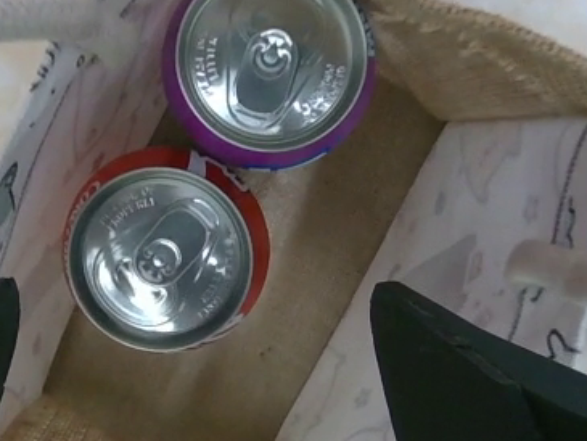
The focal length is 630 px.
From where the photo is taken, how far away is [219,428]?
0.995ft

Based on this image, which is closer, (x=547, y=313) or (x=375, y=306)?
(x=375, y=306)

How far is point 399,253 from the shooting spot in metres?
0.28

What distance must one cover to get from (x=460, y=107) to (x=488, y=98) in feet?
0.10

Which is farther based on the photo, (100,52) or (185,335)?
(185,335)

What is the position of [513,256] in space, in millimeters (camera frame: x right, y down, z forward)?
(59, 10, 179)

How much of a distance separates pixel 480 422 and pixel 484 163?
14.8 centimetres

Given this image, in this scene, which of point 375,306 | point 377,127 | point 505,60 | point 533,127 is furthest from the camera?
point 377,127

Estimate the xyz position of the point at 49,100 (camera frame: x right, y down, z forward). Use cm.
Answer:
(-5.8, -2.8, 14.3)

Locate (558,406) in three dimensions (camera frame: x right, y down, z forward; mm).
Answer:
(32, 22, 81)

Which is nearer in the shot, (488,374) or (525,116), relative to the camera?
(488,374)

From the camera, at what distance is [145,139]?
26.2 cm

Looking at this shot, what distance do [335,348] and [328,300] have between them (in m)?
0.02

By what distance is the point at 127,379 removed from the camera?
0.30 m

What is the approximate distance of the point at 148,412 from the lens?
0.982 feet

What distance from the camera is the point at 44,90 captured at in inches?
5.44

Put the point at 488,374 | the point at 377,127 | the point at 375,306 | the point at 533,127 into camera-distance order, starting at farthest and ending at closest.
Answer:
the point at 377,127 > the point at 533,127 > the point at 375,306 > the point at 488,374

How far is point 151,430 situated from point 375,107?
0.611 feet

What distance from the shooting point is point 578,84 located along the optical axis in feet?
0.52

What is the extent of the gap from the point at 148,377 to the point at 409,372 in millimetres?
199

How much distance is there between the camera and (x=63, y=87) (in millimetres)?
148

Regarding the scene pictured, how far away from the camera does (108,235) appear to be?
17.8cm

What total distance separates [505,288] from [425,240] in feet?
0.23
